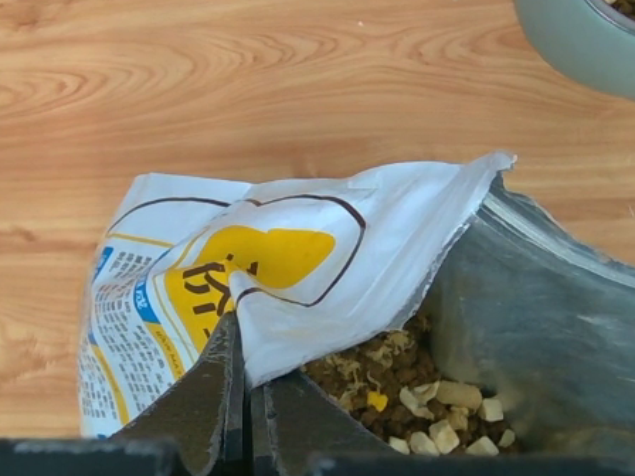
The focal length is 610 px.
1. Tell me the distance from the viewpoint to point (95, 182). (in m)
Roughly 0.434 metres from the viewpoint.
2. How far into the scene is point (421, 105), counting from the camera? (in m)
Roughly 0.412 metres from the viewpoint.
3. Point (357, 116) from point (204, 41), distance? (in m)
I'd say 0.123 metres.
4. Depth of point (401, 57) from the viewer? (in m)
Roughly 0.417 metres.
